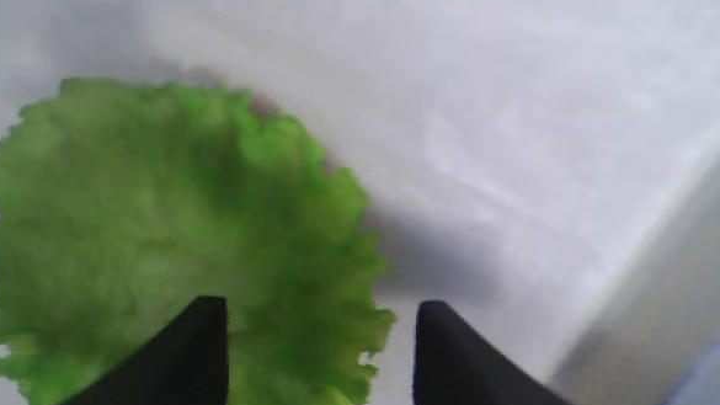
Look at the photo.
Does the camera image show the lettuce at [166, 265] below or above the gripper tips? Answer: Above
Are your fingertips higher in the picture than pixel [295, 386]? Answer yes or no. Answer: Yes
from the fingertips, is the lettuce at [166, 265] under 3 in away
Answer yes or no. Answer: Yes
